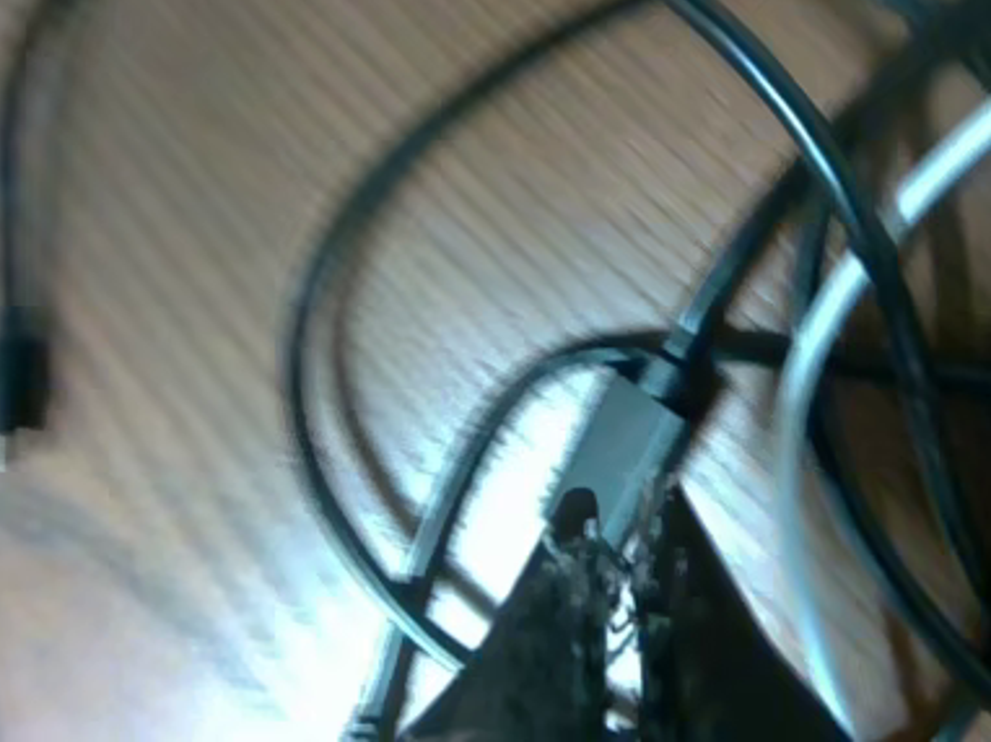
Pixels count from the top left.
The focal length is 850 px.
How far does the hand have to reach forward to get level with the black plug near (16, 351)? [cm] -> 7.5 centimetres.
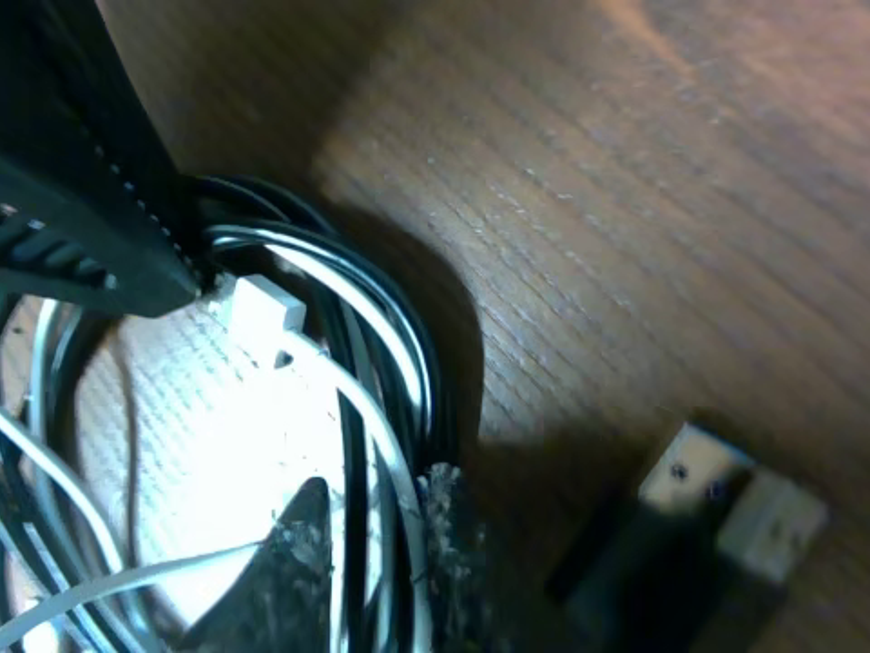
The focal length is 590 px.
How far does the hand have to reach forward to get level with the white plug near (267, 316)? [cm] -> 2.4 centimetres.
